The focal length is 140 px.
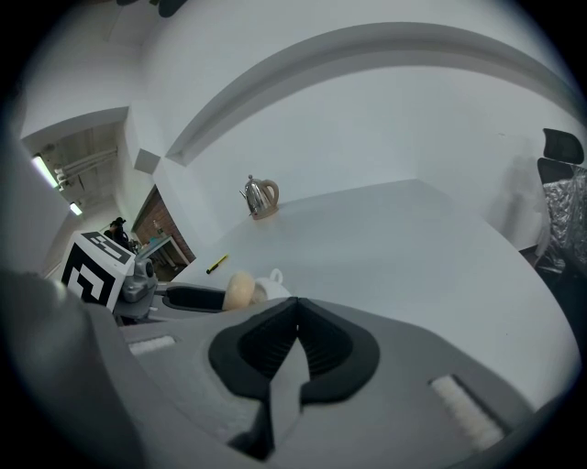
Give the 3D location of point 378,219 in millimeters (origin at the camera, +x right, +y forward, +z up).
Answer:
(219, 350, 33)

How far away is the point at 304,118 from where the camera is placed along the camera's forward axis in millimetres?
570

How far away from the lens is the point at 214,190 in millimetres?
986

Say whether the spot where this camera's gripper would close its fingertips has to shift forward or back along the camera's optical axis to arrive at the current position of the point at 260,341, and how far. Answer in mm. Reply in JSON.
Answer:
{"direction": "back", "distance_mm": 43}

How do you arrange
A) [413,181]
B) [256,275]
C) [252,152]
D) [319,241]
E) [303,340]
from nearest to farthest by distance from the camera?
1. [303,340]
2. [256,275]
3. [319,241]
4. [413,181]
5. [252,152]

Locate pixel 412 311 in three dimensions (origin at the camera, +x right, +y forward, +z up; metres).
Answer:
(0.149, 0.136, -0.105)

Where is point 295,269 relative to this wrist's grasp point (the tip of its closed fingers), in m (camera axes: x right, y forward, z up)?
(0.002, 0.180, -0.028)

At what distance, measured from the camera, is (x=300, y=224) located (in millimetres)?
480

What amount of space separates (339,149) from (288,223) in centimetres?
44.8

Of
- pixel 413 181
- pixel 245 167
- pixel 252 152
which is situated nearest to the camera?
pixel 413 181

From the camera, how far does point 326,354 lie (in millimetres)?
67

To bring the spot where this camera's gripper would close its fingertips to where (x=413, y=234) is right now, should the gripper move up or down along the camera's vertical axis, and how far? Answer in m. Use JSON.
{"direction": "up", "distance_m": 0.045}

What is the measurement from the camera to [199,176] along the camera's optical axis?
952mm

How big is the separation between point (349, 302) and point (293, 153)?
2.382 ft

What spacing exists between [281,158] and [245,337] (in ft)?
2.633

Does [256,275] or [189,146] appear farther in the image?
[189,146]

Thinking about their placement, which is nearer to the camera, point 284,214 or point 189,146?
point 284,214

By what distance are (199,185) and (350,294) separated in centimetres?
131.7

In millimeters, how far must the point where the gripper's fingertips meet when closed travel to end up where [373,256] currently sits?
207

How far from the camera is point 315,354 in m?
0.075

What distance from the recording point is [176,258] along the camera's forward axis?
2.114m

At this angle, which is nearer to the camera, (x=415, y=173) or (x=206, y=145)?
(x=415, y=173)

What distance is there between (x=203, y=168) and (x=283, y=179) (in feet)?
2.256

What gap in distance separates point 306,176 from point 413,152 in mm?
554

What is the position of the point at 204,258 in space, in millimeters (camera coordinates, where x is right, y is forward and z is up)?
(-378, 494, -111)

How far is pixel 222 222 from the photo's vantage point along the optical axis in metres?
1.149

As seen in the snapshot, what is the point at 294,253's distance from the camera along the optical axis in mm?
341
